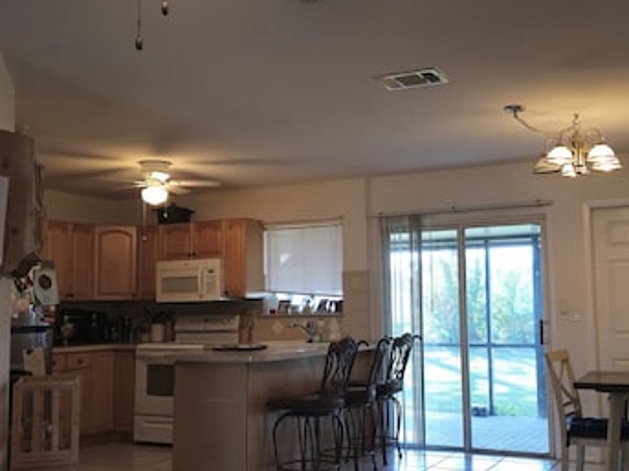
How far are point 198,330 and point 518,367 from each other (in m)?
3.05

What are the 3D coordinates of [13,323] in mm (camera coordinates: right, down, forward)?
(-2046, 602, 5070)

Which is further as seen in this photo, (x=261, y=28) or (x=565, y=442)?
(x=565, y=442)

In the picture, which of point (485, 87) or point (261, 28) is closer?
point (261, 28)

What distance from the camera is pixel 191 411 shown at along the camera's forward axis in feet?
16.1

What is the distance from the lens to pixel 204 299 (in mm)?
6891

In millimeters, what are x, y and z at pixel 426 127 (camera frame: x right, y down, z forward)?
(740, -713, 4776)

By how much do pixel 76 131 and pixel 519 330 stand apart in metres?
3.84

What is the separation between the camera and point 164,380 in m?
6.69

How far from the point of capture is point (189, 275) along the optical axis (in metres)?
7.02

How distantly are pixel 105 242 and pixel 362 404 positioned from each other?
339cm

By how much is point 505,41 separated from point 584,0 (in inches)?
18.8

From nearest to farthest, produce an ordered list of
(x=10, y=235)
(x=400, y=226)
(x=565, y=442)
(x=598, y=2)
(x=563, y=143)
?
1. (x=598, y=2)
2. (x=10, y=235)
3. (x=565, y=442)
4. (x=563, y=143)
5. (x=400, y=226)

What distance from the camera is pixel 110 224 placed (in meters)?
7.81

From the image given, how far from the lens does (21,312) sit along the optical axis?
5.20 metres

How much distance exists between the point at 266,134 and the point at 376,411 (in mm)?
2590

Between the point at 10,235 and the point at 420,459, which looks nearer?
the point at 10,235

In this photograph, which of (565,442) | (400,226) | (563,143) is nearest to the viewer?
(565,442)

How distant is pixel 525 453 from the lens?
224 inches

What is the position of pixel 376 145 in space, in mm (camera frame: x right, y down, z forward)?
(460, -658, 5326)

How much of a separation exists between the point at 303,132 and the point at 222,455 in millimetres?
2192

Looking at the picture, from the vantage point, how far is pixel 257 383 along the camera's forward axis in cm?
484

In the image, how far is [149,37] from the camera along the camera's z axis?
10.5 feet
